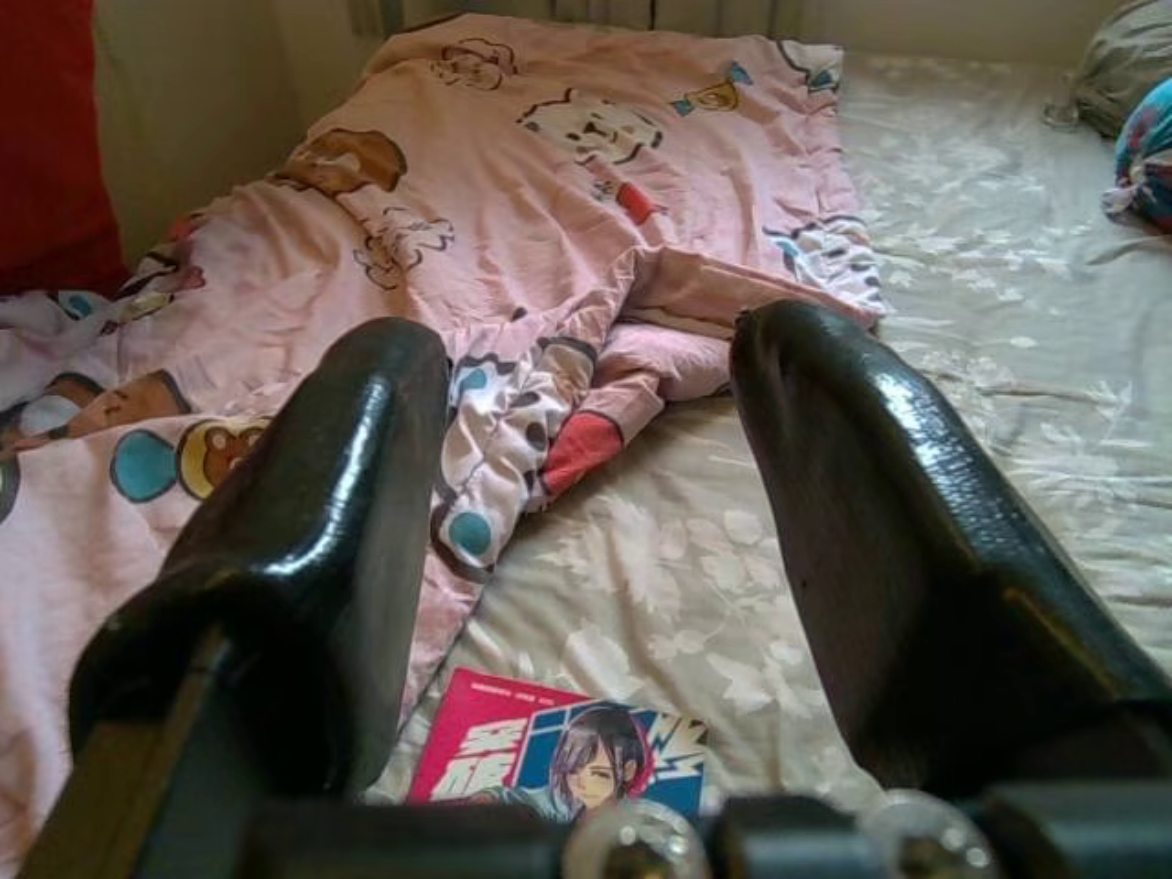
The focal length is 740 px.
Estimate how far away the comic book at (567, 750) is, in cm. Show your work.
Real span ≈ 15.0 cm
Edges: (429, 734), (704, 767)
Apparent span = √((704 - 429)² + (767 - 734)²) = 277 px
Distance from the camera = focal length × real span / apparent span = 740 × 15.0 / 277 = 40.1 cm
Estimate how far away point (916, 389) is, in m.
0.068
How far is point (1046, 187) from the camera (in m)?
0.917
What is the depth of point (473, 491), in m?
0.488
